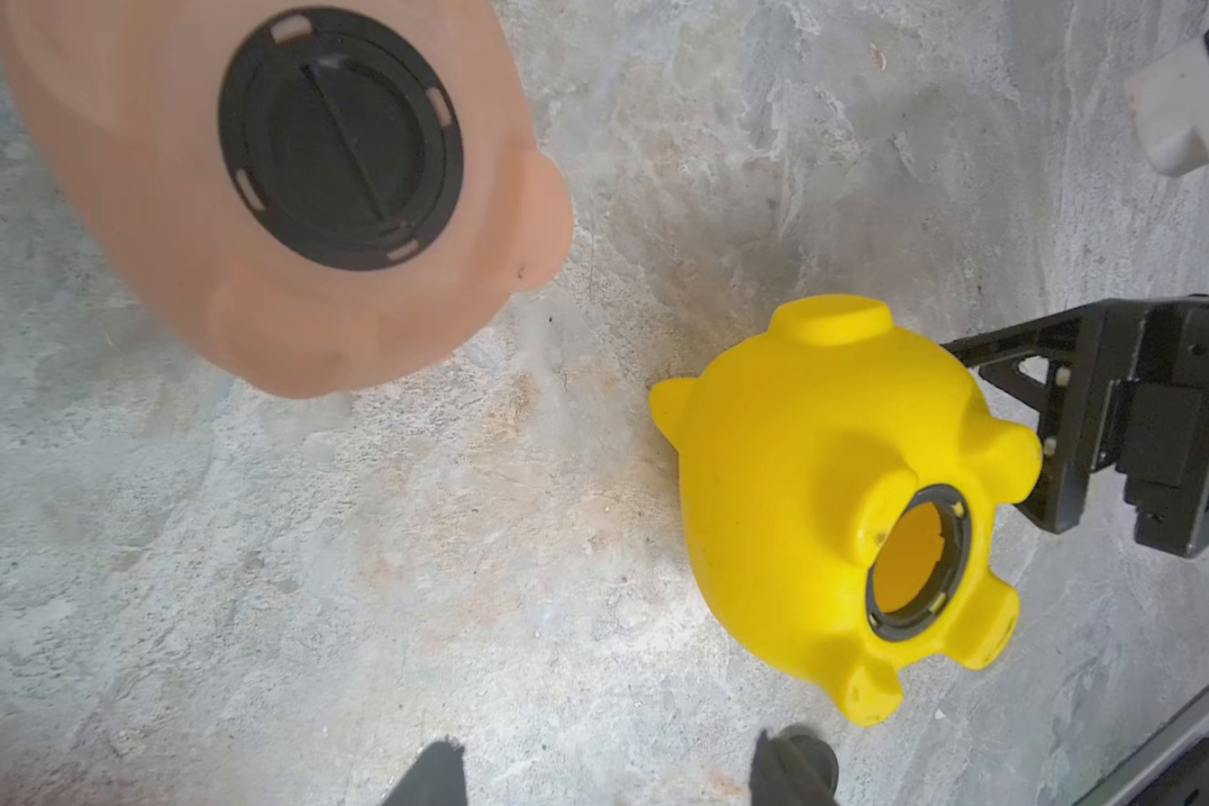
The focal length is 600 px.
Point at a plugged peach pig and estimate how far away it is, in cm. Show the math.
Pixel: (279, 122)
Endpoints: (57, 178), (493, 15)
Span in pixels = √((493 - 57)² + (178 - 15)²) = 465 px
Actual span ≈ 8.4 cm
Distance from the camera = focal length × actual span / span in pixels = 600 × 8.4 / 465 = 10.8 cm
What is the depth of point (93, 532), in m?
0.177
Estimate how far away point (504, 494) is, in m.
0.222
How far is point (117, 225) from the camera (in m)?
0.108
